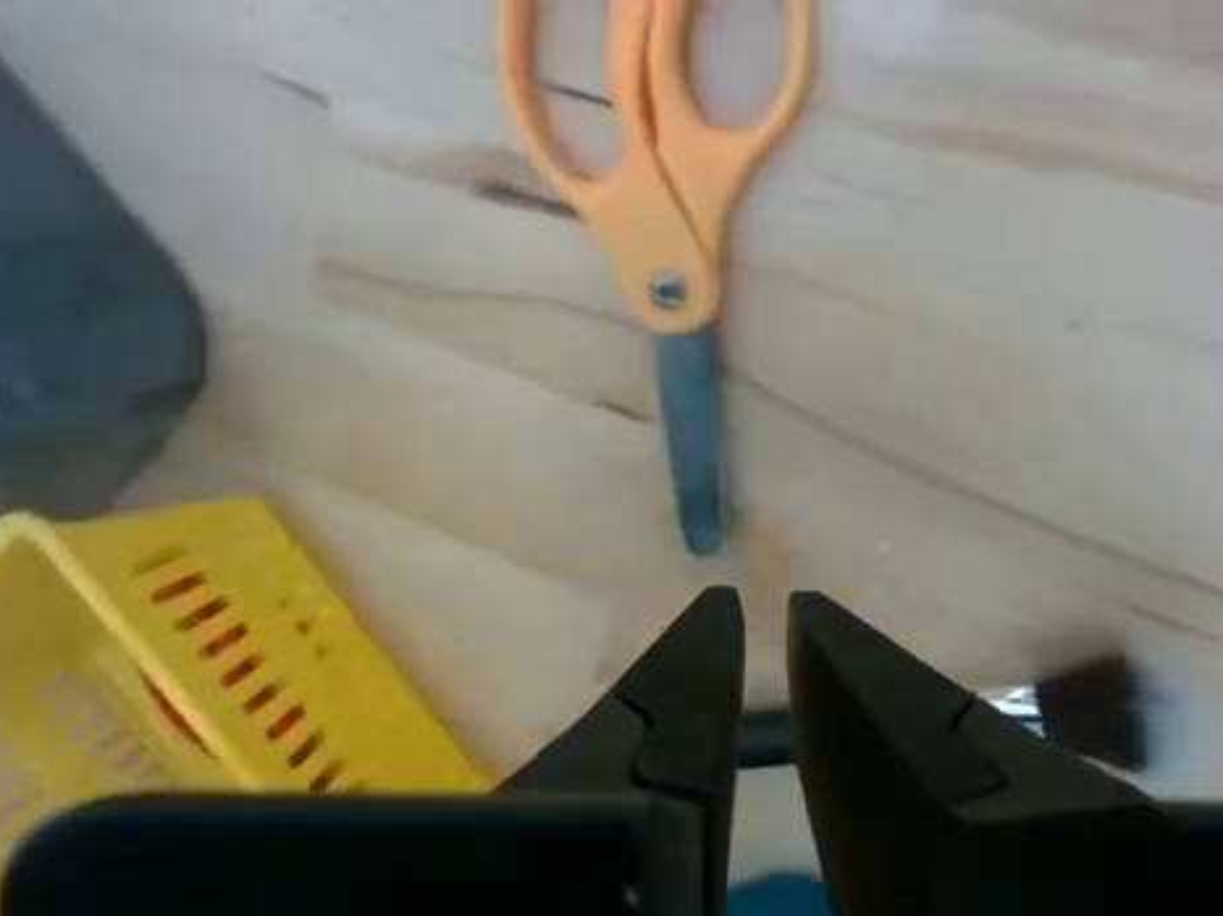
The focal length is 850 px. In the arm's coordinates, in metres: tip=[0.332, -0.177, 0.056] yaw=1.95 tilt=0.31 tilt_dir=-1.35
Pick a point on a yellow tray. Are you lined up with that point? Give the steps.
Yellow tray: at (98, 704)
Spot straight below the gripper: (839, 475)
Gap right in the image ≈ -0.203 m
Gap up in the image ≈ -0.085 m
Image right, in the arm's axes = (cos(yaw), sin(yaw)) = (cos(1.95), sin(1.95)) = (-0.370, 0.929)
Image up, in the arm's axes = (-sin(yaw), cos(yaw)) = (-0.929, -0.370)
Move = gap right × image right + gap up × image up = -0.203 × (-0.370, 0.929) + (-0.085) × (-0.929, -0.370) = (0.154, -0.157) m
Target = tip + move = (0.332, -0.177) + (0.154, -0.157) = (0.486, -0.334) m
Distance to move = √(0.154² + (-0.157)²) = 0.220 m
Lined up (within 0.02 m)? 0.220 ≥ 0.02, so no
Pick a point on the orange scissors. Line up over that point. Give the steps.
Orange scissors: at (660, 206)
Spot straight below the gripper: (839, 475)
Gap right in the image ≈ -0.033 m
Gap up in the image ≈ 0.051 m
Image right, in the arm's axes = (cos(yaw), sin(yaw)) = (cos(1.95), sin(1.95)) = (-0.370, 0.929)
Image up, in the arm's axes = (-sin(yaw), cos(yaw)) = (-0.929, -0.370)
Move = gap right × image right + gap up × image up = -0.033 × (-0.370, 0.929) + 0.051 × (-0.929, -0.370) = (-0.035, -0.050) m
Target = tip + move = (0.332, -0.177) + (-0.035, -0.050) = (0.297, -0.227) m
Distance to move = √((-0.035)² + (-0.050)²) = 0.061 m
Lined up to begin with (within 0.02 m)? 0.061 ≥ 0.02, so no
